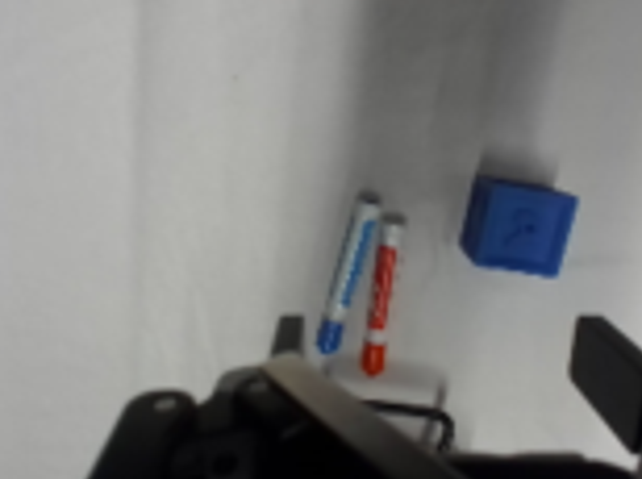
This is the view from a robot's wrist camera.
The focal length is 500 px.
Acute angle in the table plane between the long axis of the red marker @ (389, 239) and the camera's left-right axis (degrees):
84
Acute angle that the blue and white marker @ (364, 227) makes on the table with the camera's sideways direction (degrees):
74
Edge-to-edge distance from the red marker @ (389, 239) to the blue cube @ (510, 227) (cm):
4.2
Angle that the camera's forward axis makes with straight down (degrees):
12
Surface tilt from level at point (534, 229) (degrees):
1
